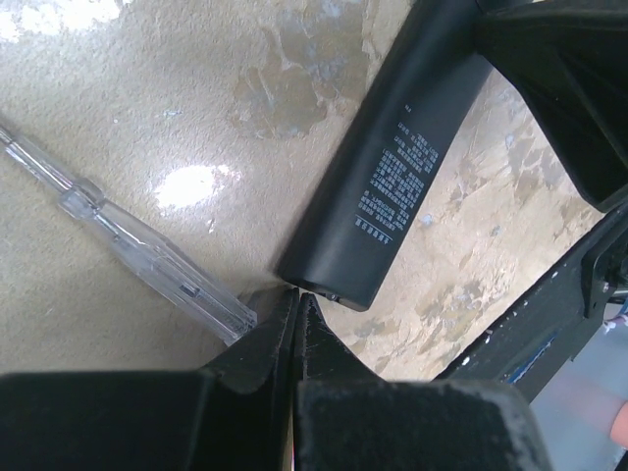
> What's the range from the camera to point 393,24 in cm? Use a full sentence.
The camera is separated from point 393,24 by 14.6 cm.
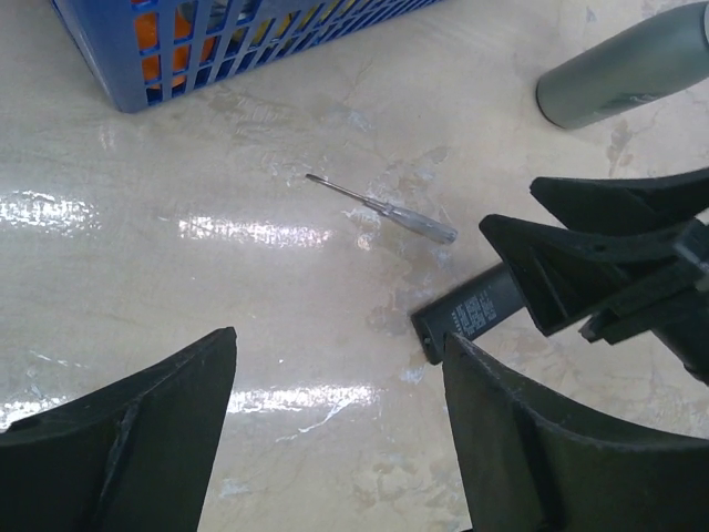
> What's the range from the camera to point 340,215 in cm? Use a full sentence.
The camera is separated from point 340,215 by 33.4 cm.
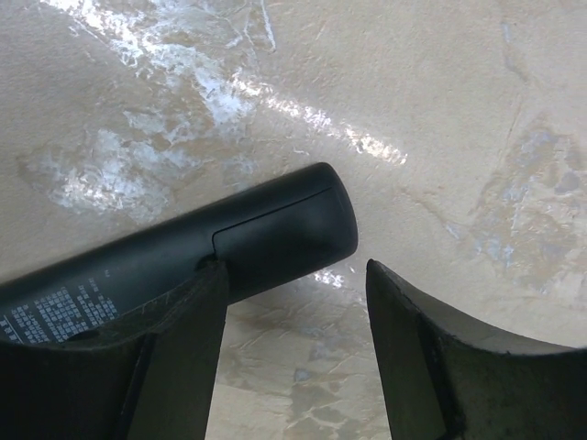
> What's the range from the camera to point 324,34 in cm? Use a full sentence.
The camera is separated from point 324,34 by 15.7 cm.
